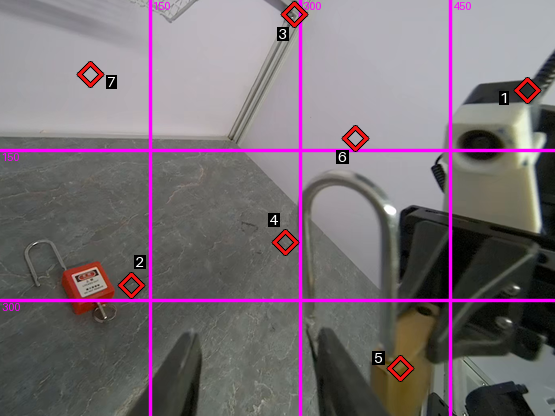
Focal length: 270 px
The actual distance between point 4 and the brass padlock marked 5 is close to 47.6 centimetres.
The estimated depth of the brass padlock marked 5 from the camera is 12.9 centimetres.
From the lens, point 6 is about 72.3 centimetres away.
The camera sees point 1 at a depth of 15.2 centimetres.
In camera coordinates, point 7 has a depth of 44.6 centimetres.
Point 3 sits 69.9 centimetres from the camera.
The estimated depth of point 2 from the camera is 33.8 centimetres.
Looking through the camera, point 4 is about 60.3 centimetres away.
